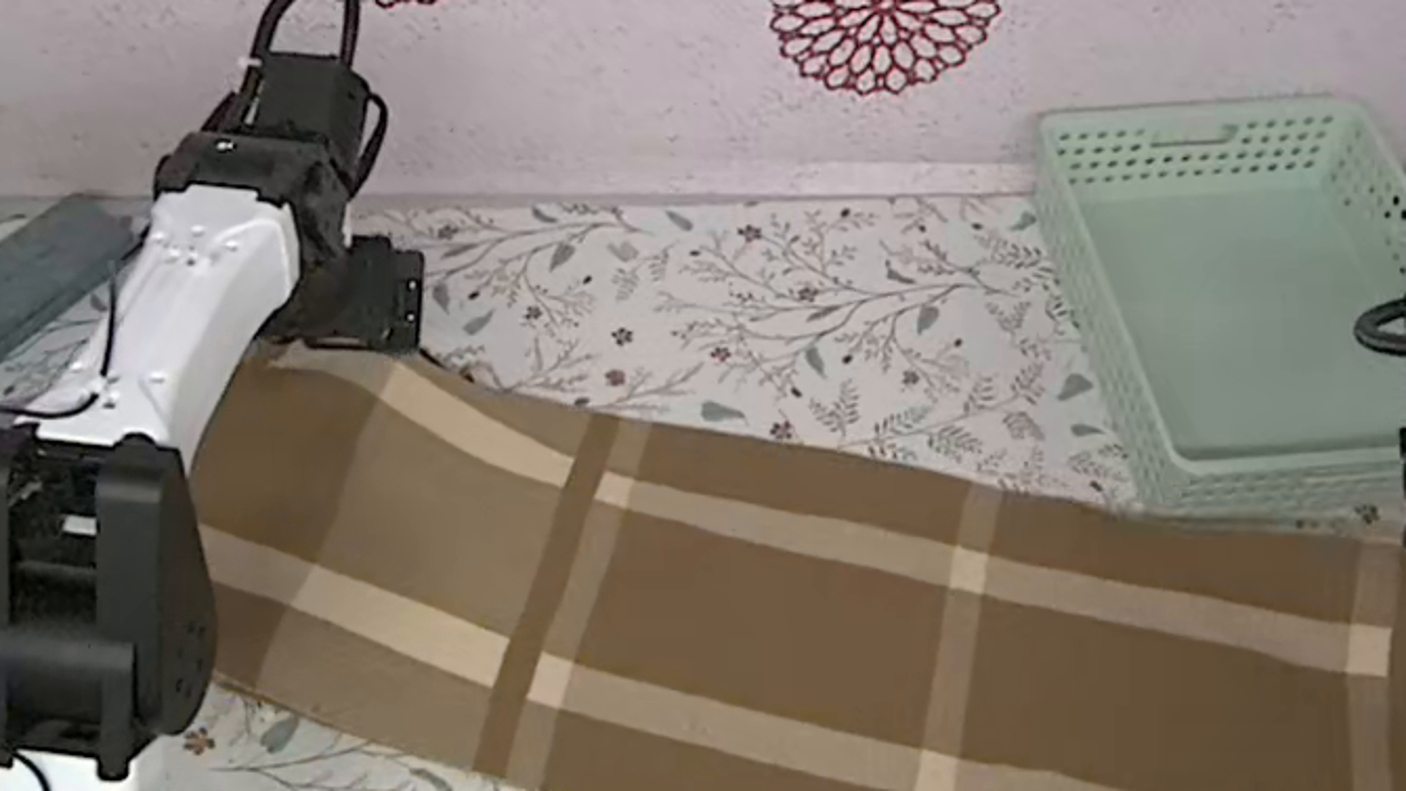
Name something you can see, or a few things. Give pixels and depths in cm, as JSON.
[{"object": "grey blue eraser block", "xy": [7, 292], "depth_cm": 114.7}]
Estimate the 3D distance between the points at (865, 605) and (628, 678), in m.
0.163
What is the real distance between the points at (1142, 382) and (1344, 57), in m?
0.354
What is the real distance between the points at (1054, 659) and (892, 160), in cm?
45.6
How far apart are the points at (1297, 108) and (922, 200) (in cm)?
29.5
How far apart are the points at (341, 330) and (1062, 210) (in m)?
0.535
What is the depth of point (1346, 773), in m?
0.933
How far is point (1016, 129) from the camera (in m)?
1.230
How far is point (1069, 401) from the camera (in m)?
1.126
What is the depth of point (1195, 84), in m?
1.204
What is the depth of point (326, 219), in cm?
78.8
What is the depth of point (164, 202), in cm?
73.9
